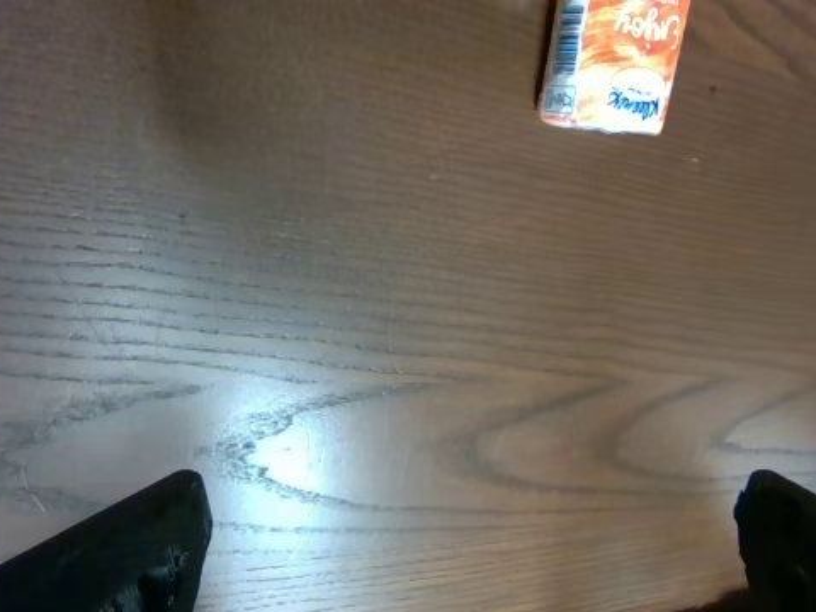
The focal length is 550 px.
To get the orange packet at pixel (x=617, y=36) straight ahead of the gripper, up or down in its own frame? Up
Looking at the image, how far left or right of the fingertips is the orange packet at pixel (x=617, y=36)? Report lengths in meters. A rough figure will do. Right 0.06 meters
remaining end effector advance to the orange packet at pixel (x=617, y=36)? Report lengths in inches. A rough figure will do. 7 inches
